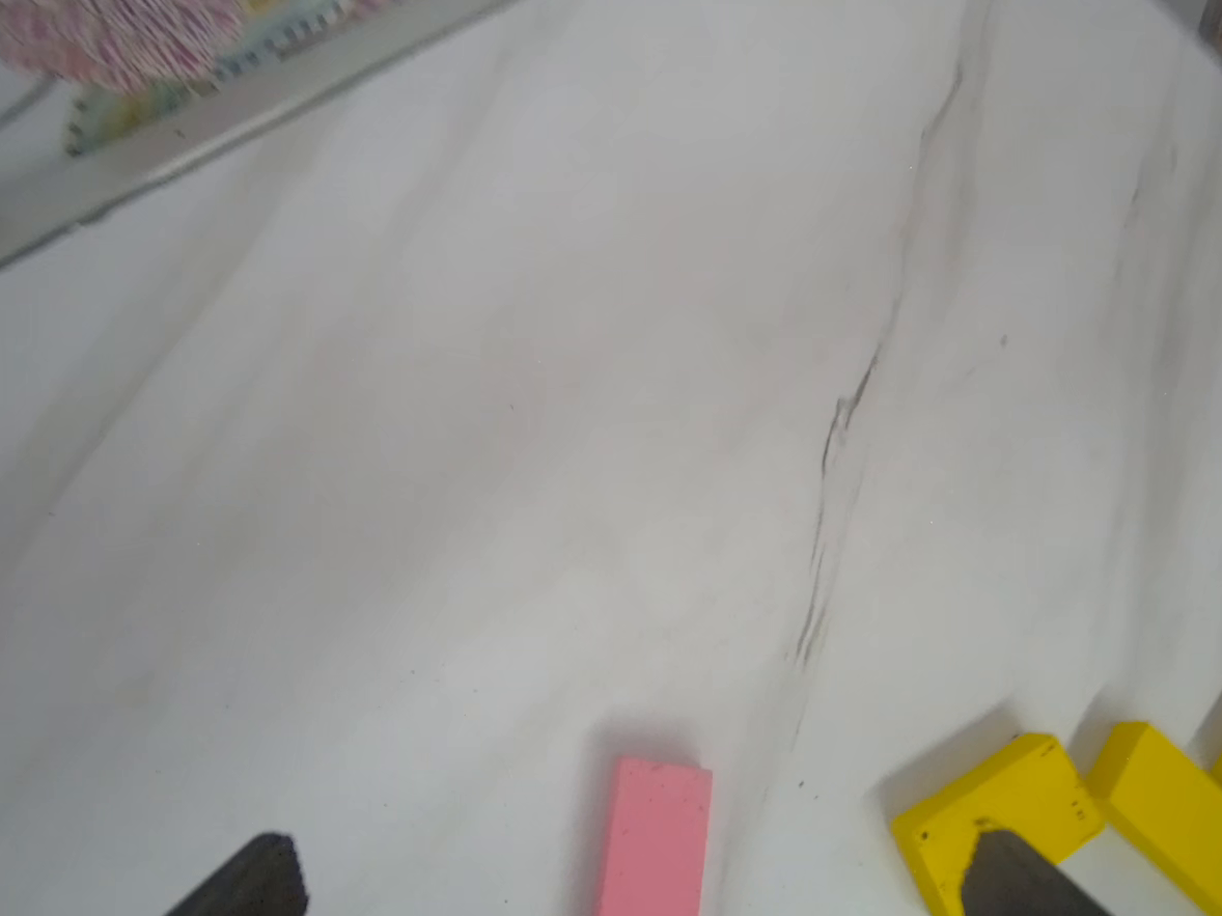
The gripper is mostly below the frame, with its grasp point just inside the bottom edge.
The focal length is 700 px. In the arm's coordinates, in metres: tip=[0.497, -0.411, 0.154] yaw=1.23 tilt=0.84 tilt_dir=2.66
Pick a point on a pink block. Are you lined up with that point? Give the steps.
Pink block: at (648, 888)
Spot straight below the gripper: (577, 812)
Offset right in the picture ≈ 0.020 m
Offset up in the picture ≈ -0.018 m
Picture right, in the arm's axes = (cos(yaw), sin(yaw)) = (cos(1.23), sin(1.23)) = (0.334, 0.942)
Picture up, in the arm's axes = (-sin(yaw), cos(yaw)) = (-0.942, 0.334)
Move = offset right · picture right + offset up · picture up = 0.020 · (0.334, 0.942) + (-0.018) · (-0.942, 0.334) = (0.024, 0.013) m
New position = tip + move = (0.497, -0.411) + (0.024, 0.013) = (0.521, -0.398) m
Length of the move = √(0.024² + 0.013²) = 0.027 m
Lined up (within 0.02 m)? 0.027 ≥ 0.02, so no
